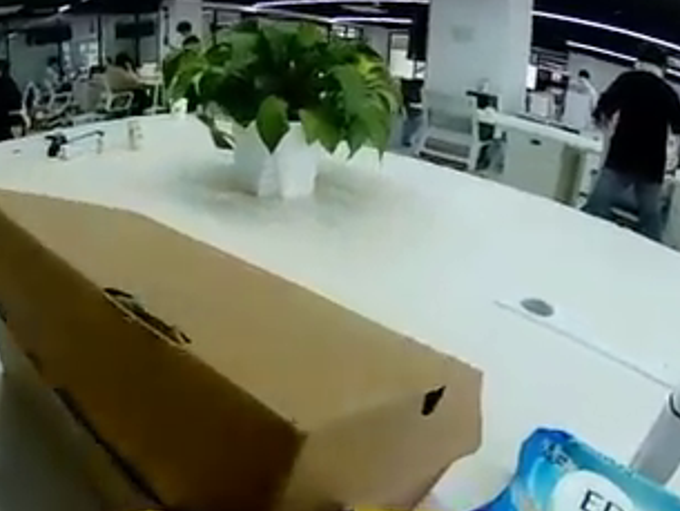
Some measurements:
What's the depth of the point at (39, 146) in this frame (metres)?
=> 1.18 m
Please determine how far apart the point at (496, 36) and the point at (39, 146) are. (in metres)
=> 5.08 m
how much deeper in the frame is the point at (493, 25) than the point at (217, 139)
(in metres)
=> 3.99 m
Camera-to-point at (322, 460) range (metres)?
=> 0.10 m
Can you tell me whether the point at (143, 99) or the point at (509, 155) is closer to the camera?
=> the point at (509, 155)
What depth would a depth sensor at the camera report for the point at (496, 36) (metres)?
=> 4.84 m
